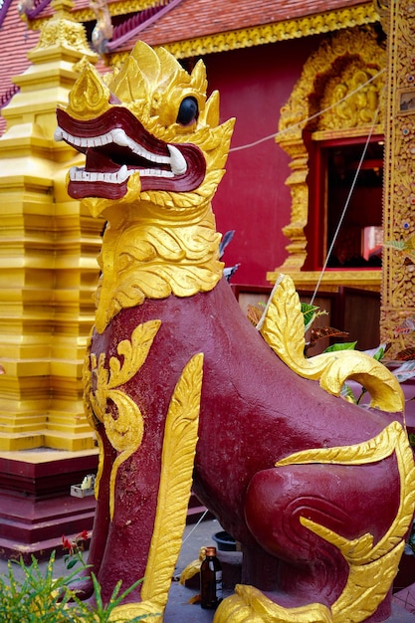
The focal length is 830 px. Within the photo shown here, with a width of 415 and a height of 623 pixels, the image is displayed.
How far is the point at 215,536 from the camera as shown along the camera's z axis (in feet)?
11.5

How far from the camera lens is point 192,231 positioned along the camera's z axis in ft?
8.02

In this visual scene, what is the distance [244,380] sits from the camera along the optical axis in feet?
7.87

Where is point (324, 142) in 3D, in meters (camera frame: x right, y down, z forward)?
(1.34, -1.92, 9.43)

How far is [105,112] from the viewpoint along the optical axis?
7.45 ft

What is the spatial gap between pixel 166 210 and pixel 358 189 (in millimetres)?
11068

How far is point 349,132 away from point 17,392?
5.57 metres

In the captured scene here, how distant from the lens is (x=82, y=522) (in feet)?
14.3

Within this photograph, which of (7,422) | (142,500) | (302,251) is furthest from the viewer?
(302,251)

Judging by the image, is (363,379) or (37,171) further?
(37,171)

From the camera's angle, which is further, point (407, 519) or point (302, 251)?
point (302, 251)

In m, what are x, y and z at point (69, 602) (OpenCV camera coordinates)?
(-0.42, 0.88, 2.50)

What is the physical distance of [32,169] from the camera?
5.02 m

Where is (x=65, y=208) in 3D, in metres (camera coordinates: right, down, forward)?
(-0.85, -0.62, 4.97)

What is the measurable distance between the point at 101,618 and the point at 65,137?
1.32 m

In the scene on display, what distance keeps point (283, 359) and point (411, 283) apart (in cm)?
279

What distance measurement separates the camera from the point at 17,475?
14.3 ft

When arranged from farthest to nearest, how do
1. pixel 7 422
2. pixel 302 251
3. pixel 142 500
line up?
pixel 302 251 → pixel 7 422 → pixel 142 500

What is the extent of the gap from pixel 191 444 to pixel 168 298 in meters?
0.42

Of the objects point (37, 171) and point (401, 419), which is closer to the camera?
point (401, 419)

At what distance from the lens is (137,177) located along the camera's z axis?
230 cm

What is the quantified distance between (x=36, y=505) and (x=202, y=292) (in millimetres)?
2324

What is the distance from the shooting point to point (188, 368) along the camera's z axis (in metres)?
2.33
